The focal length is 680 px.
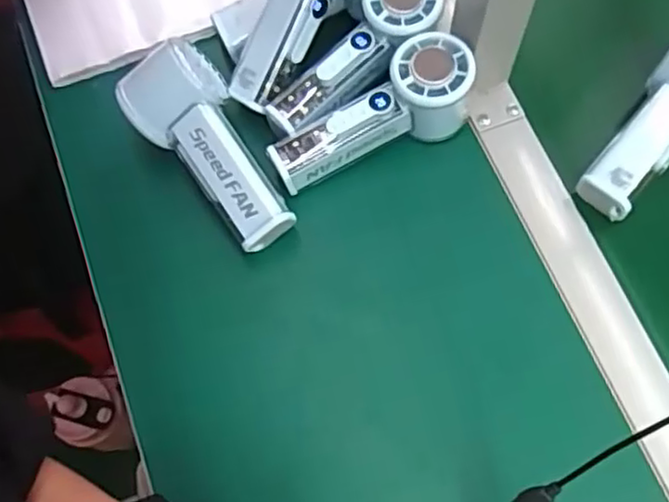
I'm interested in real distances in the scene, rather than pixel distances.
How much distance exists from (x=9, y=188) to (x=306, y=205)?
1.178 ft

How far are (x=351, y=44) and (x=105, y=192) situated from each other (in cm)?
21.7

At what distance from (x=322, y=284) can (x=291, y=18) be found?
0.189 metres

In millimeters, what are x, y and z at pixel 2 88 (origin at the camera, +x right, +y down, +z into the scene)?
(-312, -152, 655)

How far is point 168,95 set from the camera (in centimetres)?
47.0

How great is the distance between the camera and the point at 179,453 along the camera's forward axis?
461 mm

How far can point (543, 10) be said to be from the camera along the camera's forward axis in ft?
3.421

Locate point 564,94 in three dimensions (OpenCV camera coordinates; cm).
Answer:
(37.2, -25.2, 108.7)

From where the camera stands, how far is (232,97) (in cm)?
50.2

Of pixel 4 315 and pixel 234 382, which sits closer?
pixel 234 382

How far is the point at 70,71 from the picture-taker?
1.769 feet

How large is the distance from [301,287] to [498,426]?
0.165 metres

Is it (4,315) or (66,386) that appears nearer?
(4,315)

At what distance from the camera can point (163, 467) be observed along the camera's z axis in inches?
17.97

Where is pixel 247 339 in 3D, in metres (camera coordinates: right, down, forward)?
(-0.061, 0.062, 0.480)

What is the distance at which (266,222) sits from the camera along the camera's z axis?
45.4 cm

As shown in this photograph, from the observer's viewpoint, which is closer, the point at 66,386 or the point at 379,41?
the point at 379,41

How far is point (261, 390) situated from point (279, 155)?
163mm

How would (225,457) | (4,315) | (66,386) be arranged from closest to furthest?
(225,457) < (4,315) < (66,386)

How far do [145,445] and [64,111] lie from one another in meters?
0.264

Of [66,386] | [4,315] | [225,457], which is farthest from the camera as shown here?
[66,386]

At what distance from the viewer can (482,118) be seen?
0.515 meters

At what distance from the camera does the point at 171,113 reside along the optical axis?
47.3 centimetres
